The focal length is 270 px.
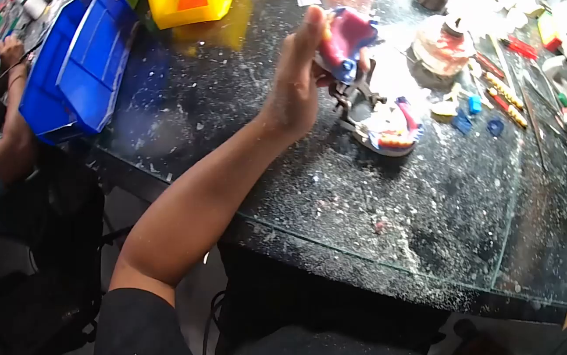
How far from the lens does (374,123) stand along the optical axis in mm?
269

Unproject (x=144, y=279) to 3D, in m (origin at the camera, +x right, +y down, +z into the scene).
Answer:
(-0.142, 0.097, 0.228)

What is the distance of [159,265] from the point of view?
0.232m

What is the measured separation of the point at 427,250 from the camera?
0.251m

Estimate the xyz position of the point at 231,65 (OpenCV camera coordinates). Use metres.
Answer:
(-0.070, -0.140, 0.318)

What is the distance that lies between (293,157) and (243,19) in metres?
0.217

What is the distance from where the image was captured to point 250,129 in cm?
23.5

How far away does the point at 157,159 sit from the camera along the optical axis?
309mm

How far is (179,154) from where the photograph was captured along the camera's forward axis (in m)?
0.305

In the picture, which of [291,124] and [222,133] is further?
[222,133]

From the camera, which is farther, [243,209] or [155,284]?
[243,209]

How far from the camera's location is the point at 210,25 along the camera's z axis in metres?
0.336

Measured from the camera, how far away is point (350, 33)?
0.190m

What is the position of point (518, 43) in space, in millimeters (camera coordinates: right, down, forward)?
(360, -223, 265)

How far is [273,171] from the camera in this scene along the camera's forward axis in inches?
11.31

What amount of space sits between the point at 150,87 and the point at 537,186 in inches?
21.63

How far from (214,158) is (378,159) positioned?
0.168 metres

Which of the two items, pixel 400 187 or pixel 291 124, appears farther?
pixel 400 187

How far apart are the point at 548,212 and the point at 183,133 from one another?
49.5cm

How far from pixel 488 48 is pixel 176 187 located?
1.472 feet

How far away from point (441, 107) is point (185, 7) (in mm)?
378
